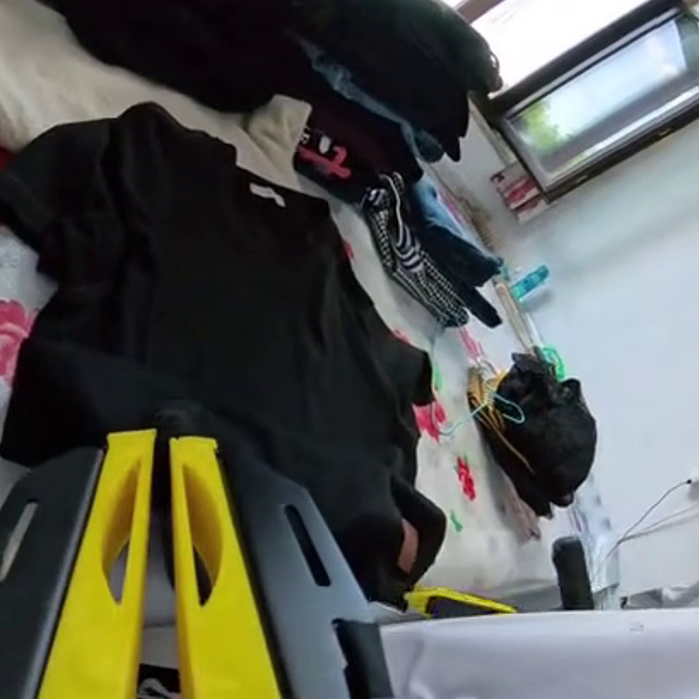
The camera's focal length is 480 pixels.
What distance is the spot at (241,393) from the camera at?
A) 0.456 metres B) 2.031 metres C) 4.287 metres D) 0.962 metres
A) 0.456 metres
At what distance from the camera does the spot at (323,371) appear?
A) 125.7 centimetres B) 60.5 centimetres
B) 60.5 centimetres
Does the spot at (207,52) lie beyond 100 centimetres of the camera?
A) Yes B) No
B) No
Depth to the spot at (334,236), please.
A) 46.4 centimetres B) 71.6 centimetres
B) 71.6 centimetres
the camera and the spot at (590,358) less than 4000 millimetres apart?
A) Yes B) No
A) Yes
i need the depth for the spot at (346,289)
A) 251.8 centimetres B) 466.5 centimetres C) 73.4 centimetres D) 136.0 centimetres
C) 73.4 centimetres
